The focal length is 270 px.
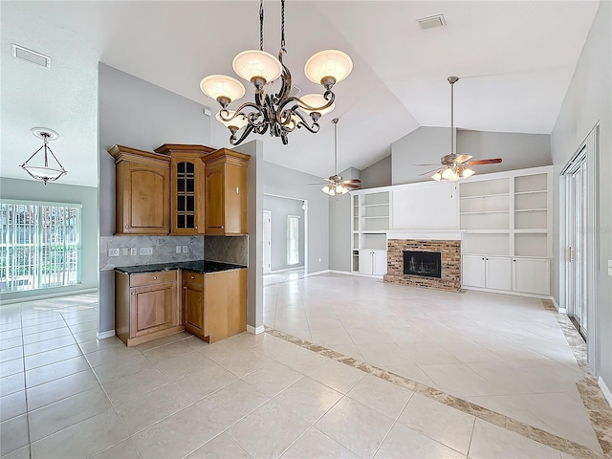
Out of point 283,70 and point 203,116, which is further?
point 203,116

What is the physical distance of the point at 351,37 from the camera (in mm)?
3352

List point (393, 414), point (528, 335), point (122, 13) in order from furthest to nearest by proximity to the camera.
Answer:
point (528, 335), point (122, 13), point (393, 414)

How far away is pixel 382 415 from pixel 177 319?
274cm

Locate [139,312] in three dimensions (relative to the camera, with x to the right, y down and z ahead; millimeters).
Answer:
(-1973, 978, 3145)

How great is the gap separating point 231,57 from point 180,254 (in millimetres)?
2840

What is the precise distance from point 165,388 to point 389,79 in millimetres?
5056

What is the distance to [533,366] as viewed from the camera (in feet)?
8.68

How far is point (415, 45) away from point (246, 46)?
2.07 m

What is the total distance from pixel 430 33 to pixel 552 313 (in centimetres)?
460

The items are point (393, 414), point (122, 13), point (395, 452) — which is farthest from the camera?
point (122, 13)

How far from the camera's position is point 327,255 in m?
8.84

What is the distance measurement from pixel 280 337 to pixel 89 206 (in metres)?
5.97

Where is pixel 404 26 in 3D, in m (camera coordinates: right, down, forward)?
(1.08, -2.24, 2.93)

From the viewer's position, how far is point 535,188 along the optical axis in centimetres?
543

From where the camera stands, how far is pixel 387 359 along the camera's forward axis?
9.23 ft

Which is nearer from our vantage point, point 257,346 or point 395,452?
point 395,452

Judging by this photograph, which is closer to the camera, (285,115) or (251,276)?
(285,115)

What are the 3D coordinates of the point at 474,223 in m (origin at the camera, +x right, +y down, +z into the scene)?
(3.92, -0.14, 6.18)

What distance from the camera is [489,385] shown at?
231cm

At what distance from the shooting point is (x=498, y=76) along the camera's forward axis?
11.6 feet

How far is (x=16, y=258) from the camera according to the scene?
5.52 metres

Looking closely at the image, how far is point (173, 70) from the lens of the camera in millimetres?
3527
